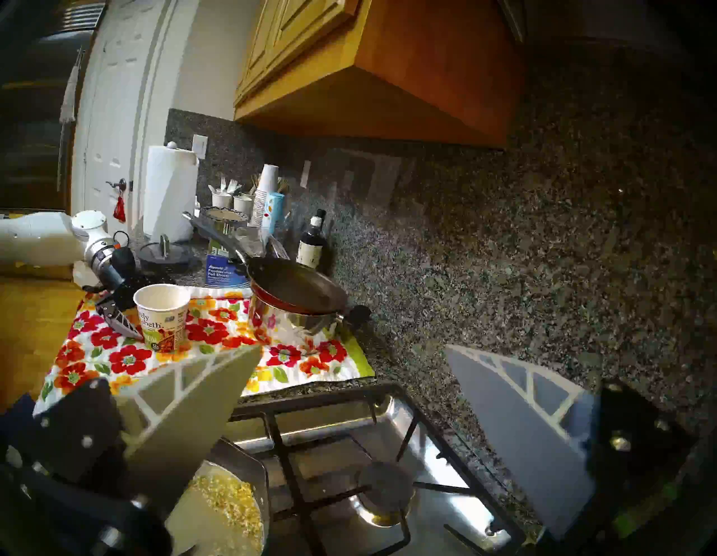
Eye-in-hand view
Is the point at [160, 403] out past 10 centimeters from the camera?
No.
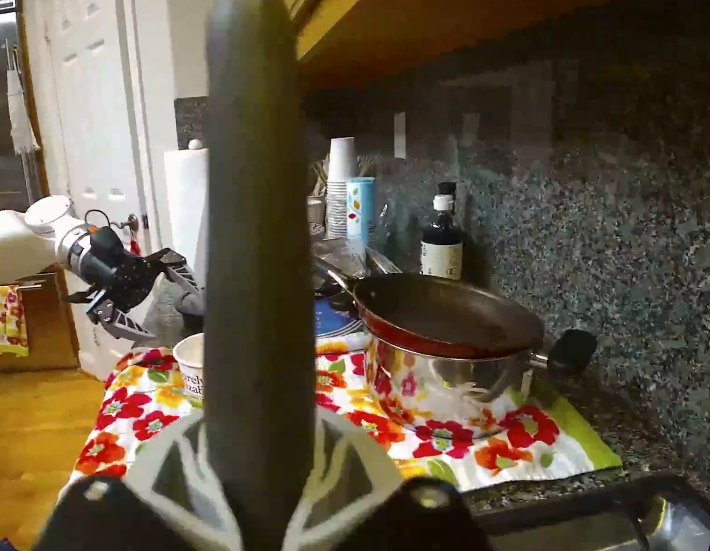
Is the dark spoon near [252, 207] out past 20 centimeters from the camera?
No.
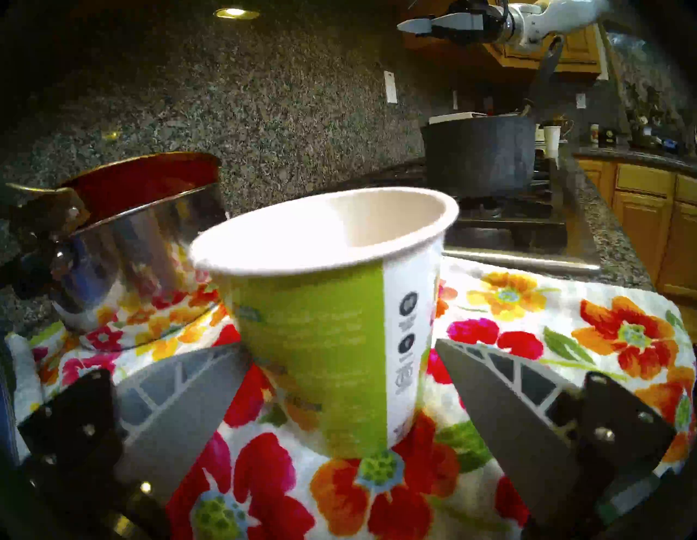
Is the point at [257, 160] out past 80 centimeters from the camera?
No.
